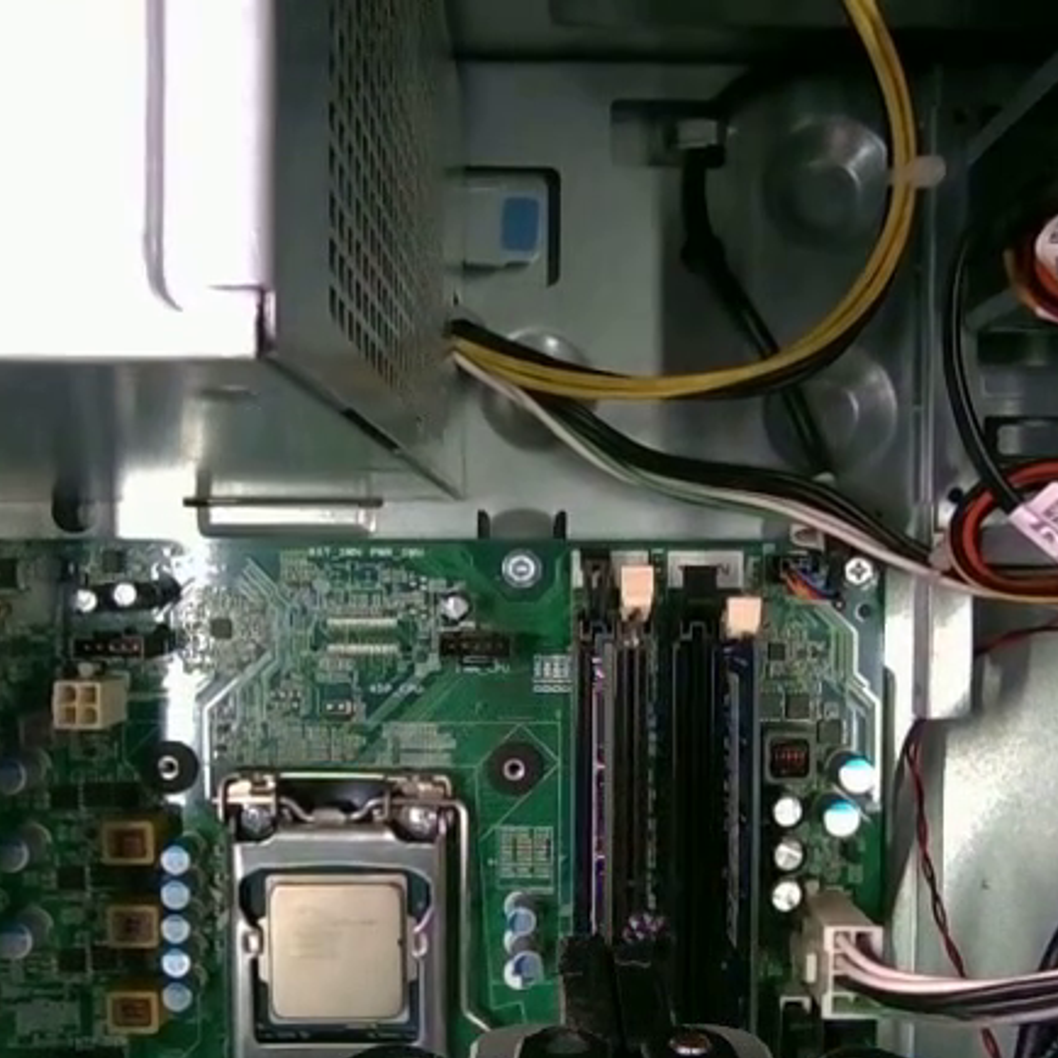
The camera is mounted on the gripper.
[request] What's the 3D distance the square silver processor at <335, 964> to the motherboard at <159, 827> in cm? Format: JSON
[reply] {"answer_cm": 4.8}
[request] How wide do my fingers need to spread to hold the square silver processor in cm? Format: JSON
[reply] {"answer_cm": 3.0}
